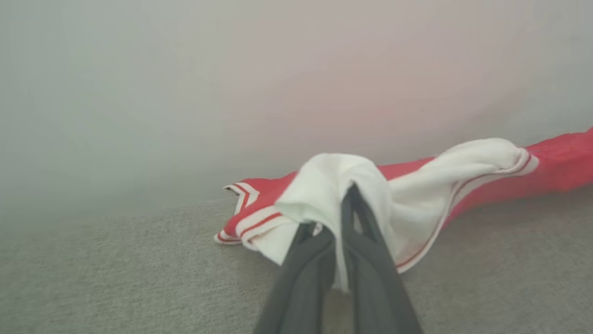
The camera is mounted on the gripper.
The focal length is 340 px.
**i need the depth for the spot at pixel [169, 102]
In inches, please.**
Around 13.8 inches.

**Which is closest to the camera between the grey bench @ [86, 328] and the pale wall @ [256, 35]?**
The grey bench.

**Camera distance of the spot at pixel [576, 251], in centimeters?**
Around 18.4 centimeters.

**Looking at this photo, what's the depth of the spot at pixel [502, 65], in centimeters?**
Around 41.5 centimeters.

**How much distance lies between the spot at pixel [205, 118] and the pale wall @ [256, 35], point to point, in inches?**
Around 4.0 inches.

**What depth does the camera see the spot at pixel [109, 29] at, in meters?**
Around 0.308 meters.

